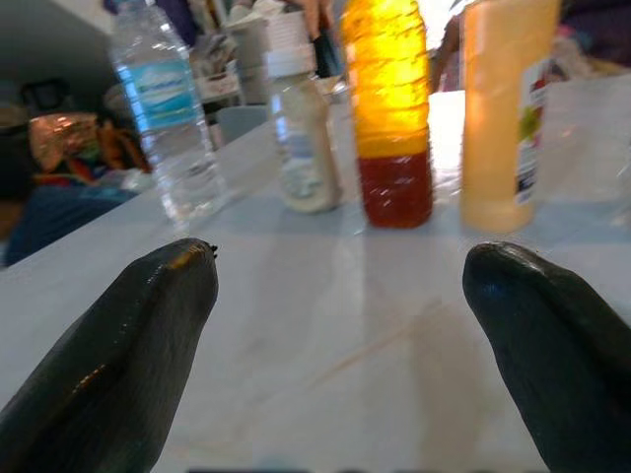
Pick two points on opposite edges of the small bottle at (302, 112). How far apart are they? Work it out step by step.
True size ≈ 4.8 cm
Edge pixels: (271, 117), (329, 108)
Size in pixels = √((329 - 271)² + (117 - 108)²) = 59 px
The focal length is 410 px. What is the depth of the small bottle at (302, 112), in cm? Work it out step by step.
Depth = focal length · true size / size in pixels = 410 · 4.8 / 59 = 33.4 cm
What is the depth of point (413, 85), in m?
0.270
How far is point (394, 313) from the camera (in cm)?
23.3
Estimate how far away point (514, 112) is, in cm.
25.0
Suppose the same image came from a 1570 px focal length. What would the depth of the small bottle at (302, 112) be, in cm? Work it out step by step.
Depth = focal length · true size / size in pixels = 1570 · 4.8 / 59 = 127.7 cm
